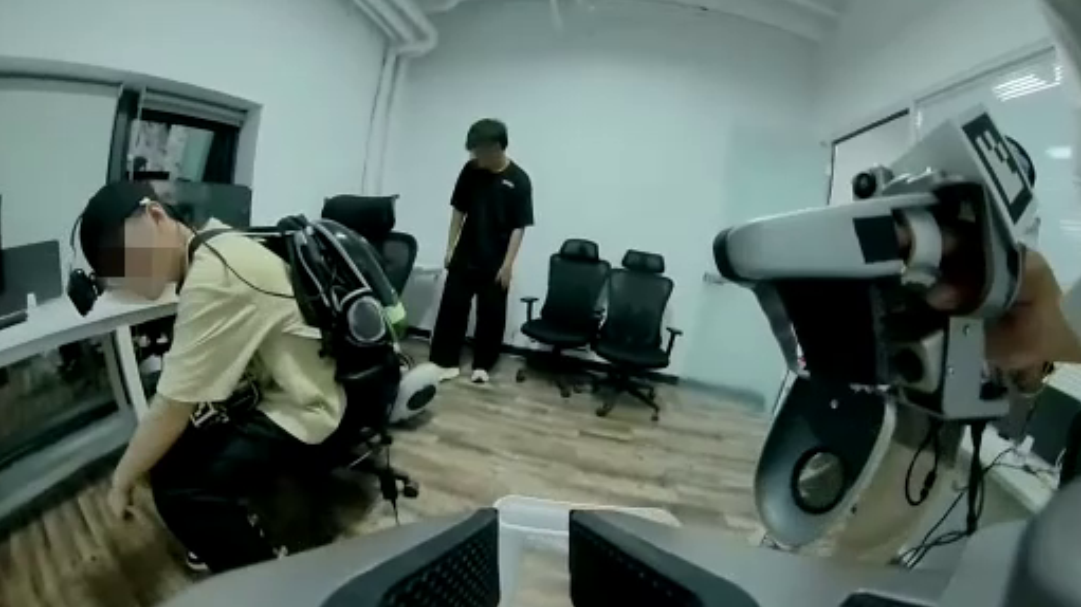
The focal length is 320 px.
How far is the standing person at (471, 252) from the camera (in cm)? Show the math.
Physical size ≈ 46.5 cm
Endpoints: (447, 249), (516, 260)
Apparent size = sqrt((516 - 447)^2 + (260 - 249)^2) = 70 px
Depth = focal length * physical size / apparent size = 320 * 46.5 / 70 = 212.6 cm
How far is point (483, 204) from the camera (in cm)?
186.5
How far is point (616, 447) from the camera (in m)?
1.75
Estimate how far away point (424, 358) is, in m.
2.56
